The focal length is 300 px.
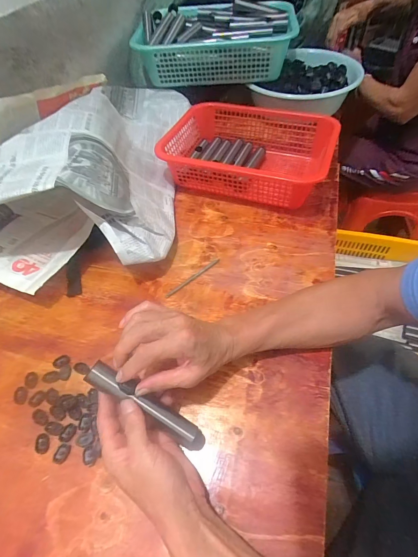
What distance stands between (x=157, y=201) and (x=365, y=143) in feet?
2.08

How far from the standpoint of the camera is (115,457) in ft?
0.95

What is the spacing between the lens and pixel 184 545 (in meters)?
0.25

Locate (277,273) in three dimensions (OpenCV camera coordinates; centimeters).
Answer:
(11.6, -0.9, 50.3)

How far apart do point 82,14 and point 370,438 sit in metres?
0.95

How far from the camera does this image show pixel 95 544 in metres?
0.30

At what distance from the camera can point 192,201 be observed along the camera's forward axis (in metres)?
0.63

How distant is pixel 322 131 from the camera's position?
2.051 feet

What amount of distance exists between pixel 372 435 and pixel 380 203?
0.73m

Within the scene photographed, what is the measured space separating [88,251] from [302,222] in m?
0.41

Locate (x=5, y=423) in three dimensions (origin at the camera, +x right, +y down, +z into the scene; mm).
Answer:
(-260, 185, 378)

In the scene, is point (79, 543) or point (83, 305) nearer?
point (79, 543)

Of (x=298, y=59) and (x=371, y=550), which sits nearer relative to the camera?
(x=371, y=550)

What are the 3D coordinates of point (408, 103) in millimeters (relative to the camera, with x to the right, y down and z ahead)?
(455, -399, 673)

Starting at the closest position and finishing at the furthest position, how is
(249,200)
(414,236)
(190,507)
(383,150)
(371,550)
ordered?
(190,507) < (371,550) < (249,200) < (383,150) < (414,236)

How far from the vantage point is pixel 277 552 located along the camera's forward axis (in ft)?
0.94

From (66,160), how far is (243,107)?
1.365 feet

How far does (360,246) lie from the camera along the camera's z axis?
97.5 centimetres

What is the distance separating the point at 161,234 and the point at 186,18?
542 mm

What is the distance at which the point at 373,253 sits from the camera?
38.49 inches

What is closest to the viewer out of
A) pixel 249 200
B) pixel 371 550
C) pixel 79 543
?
pixel 79 543

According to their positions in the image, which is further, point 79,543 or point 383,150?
point 383,150

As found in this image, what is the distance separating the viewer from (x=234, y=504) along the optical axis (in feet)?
1.02
